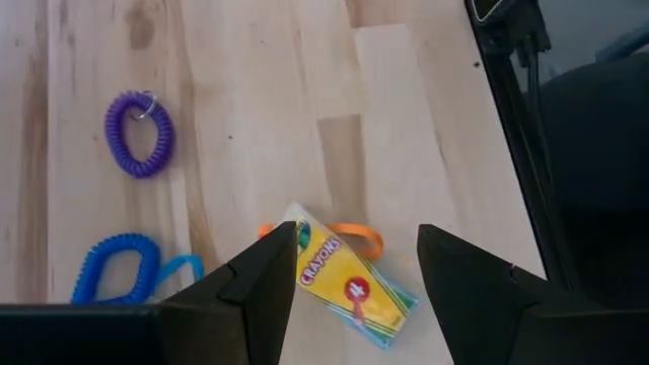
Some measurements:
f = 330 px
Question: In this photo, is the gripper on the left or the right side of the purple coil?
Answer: right

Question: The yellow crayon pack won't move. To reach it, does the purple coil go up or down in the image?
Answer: down

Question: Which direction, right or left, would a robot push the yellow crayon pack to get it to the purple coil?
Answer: left

